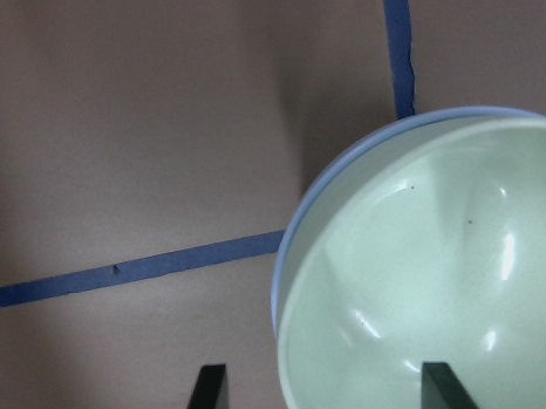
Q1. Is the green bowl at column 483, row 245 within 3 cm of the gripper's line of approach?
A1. No.

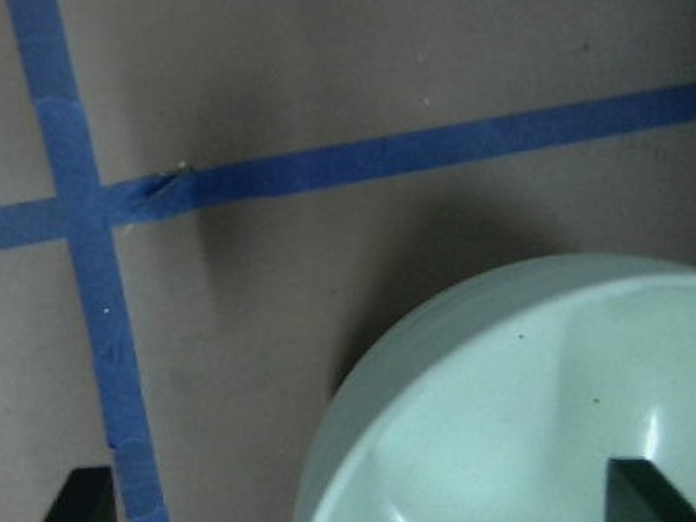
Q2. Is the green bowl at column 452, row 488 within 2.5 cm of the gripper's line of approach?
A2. No.

